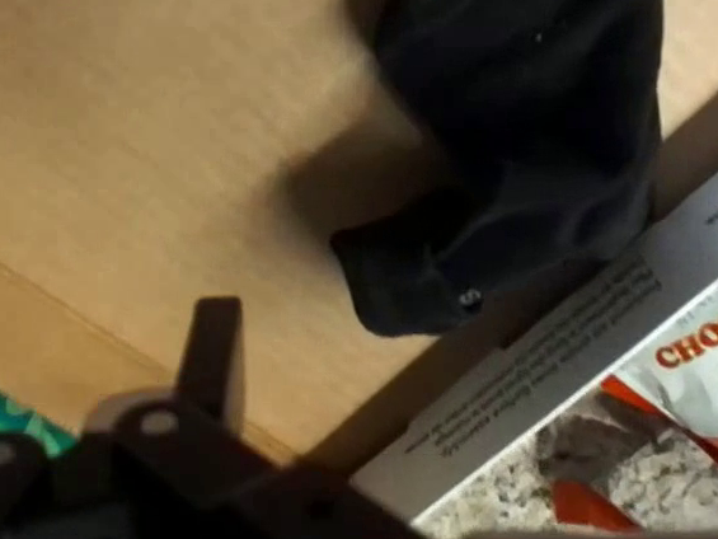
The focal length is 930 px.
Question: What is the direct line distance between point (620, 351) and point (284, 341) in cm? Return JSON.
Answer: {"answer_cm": 10.7}

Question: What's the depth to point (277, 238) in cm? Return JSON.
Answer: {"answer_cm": 29.0}

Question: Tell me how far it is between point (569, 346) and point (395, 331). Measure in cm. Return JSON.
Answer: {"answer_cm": 5.8}

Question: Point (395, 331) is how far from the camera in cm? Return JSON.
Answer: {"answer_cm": 26.9}

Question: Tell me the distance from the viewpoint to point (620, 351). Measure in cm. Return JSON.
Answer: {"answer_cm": 27.6}

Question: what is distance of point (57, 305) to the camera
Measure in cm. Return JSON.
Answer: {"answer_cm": 29.2}

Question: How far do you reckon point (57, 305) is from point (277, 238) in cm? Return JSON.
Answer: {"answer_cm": 7.3}

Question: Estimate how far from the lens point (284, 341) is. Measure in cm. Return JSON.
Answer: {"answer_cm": 31.0}

